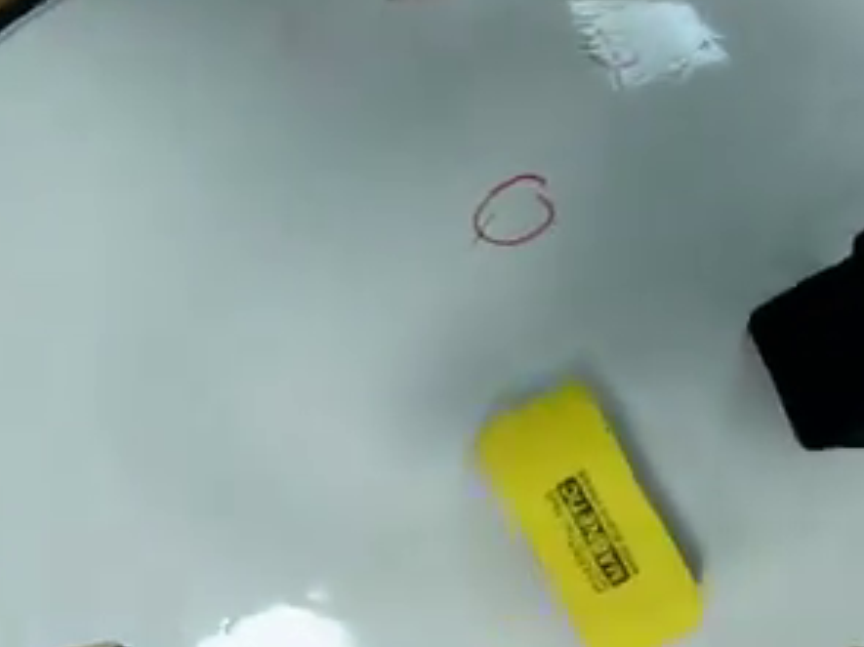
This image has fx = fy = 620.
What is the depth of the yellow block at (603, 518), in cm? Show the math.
Real size ≈ 4.8 cm
Opposite edges: (536, 556), (646, 494)
Size in pixels = √((646 − 536)² + (556 − 494)²) = 126 px
Distance = focal length × real size ÷ size in pixels = 620 × 4.8 ÷ 126 = 23.6 cm
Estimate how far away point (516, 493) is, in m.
0.231
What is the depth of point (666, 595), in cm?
22.4
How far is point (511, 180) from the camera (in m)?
0.272
